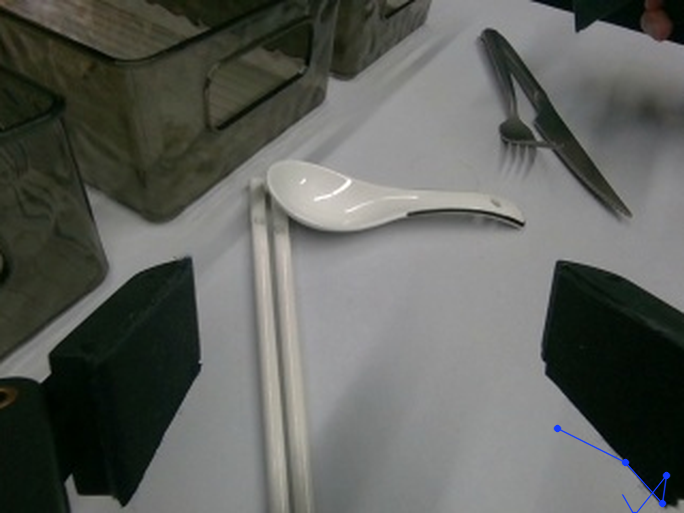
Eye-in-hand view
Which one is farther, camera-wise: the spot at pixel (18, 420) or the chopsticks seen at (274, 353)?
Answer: the chopsticks seen at (274, 353)
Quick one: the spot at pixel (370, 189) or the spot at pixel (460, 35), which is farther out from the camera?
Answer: the spot at pixel (460, 35)
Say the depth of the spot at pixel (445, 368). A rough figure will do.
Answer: 0.18 m
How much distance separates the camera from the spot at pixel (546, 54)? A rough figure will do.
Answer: 0.40 m
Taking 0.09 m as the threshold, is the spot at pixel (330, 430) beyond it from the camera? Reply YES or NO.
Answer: YES
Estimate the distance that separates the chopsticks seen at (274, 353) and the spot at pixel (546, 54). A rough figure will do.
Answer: 0.36 m
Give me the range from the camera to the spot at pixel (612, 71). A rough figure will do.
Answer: 0.39 m
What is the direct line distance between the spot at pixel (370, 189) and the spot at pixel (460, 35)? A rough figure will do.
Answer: 0.24 m
